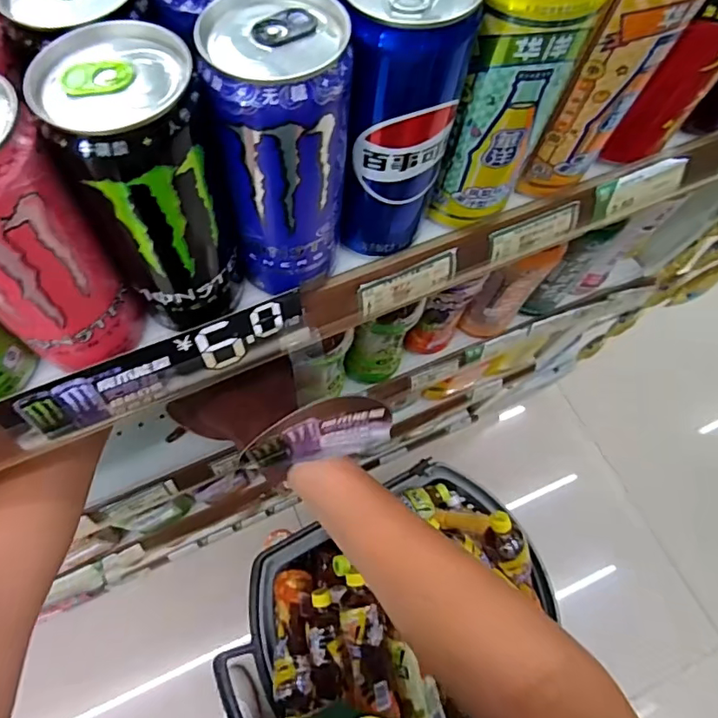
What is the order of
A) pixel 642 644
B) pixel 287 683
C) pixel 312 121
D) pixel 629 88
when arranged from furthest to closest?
pixel 642 644 > pixel 287 683 > pixel 629 88 > pixel 312 121

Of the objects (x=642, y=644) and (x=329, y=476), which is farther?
(x=642, y=644)

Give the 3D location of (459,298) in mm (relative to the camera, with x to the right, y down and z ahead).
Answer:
(84, -56, 464)

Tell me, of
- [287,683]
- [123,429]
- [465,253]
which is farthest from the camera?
[287,683]

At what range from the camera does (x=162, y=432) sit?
1.792ft

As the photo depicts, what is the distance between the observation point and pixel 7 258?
167 millimetres

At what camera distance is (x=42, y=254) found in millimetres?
176

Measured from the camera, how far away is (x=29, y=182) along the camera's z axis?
0.156 m

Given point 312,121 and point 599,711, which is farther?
point 599,711

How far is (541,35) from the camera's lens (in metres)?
0.199

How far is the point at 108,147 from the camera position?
0.152 metres

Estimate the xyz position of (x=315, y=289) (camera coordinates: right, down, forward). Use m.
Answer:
(-0.026, -0.041, 0.292)

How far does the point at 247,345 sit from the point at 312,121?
14.4 cm

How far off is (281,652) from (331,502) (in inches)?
24.97

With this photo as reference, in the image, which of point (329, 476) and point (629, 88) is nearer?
point (629, 88)

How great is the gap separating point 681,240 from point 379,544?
0.531 m

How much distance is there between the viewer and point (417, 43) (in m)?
0.191

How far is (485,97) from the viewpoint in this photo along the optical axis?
22.9 centimetres

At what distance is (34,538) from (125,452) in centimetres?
22.9

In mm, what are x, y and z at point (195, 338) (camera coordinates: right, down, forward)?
(-86, -12, 265)

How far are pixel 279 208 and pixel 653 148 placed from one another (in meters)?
0.252

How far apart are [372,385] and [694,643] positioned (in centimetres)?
158.3

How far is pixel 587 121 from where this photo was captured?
0.269 m
